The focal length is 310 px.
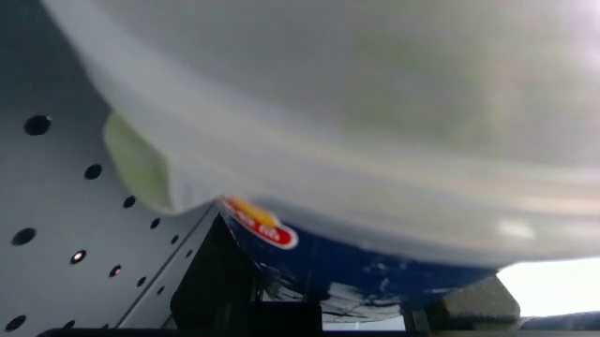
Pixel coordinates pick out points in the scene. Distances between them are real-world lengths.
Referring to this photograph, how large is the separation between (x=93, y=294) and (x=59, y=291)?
0.059ft

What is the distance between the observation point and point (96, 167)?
0.10 metres

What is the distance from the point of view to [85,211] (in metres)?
0.10

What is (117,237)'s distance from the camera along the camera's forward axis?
121 mm

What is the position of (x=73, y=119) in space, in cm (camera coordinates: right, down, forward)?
(-6.3, -1.5, 8.5)

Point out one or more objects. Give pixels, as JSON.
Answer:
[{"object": "white lid", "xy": [376, 122]}]

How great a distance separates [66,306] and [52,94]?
0.08m

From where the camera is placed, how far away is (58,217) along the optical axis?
0.10 meters

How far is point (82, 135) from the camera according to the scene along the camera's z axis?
0.292ft

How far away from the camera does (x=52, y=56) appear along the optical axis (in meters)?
0.07

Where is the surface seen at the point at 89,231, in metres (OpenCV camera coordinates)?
(-0.073, 0.020, 0.107)

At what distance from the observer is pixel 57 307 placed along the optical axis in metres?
0.11

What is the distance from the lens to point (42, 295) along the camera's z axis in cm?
10.2

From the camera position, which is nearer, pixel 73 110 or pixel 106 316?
pixel 73 110

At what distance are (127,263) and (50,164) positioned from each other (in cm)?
6.4

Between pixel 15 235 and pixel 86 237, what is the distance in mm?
23

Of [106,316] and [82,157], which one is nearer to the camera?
[82,157]
